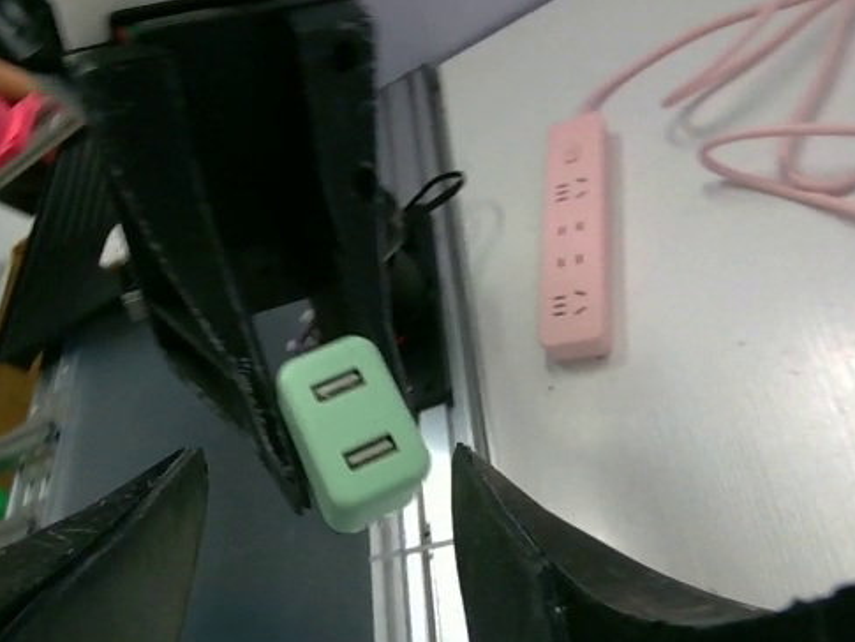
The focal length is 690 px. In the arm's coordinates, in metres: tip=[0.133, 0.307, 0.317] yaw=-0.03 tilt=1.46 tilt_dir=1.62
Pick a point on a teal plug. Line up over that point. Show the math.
Teal plug: pixel (355, 431)
Where the gripper would land: (356, 479)
Gap right in the image ≈ 0.001 m
Gap up in the image ≈ 0.012 m
Image right, in the arm's axes = (cos(yaw), sin(yaw)) = (cos(-0.03), sin(-0.03)) = (1.000, -0.030)
Image up, in the arm's axes = (-sin(yaw), cos(yaw)) = (0.030, 1.000)
Move = gap right × image right + gap up × image up = 0.001 × (1.000, -0.030) + 0.012 × (0.030, 1.000) = (0.001, 0.012) m
Goal = tip + move = (0.133, 0.307) + (0.001, 0.012) = (0.134, 0.319) m
Length of the move = √(0.001² + 0.012²) = 0.012 m
Already lined up (within 0.02 m)? 0.012 < 0.02, so yes
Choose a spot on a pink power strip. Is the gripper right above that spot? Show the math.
Pink power strip: pixel (577, 228)
Where the gripper would land: (356, 479)
Gap right in the image ≈ 0.008 m
Gap up in the image ≈ 0.286 m
Image right, in the arm's axes = (cos(yaw), sin(yaw)) = (cos(-0.03), sin(-0.03)) = (1.000, -0.030)
Image up, in the arm's axes = (-sin(yaw), cos(yaw)) = (0.030, 1.000)
Move = gap right × image right + gap up × image up = 0.008 × (1.000, -0.030) + 0.286 × (0.030, 1.000) = (0.017, 0.286) m
Goal = tip + move = (0.133, 0.307) + (0.017, 0.286) = (0.150, 0.593) m
Length of the move = √(0.017² + 0.286²) = 0.287 m
Lined up (within 0.02 m)? 0.287 ≥ 0.02, so no
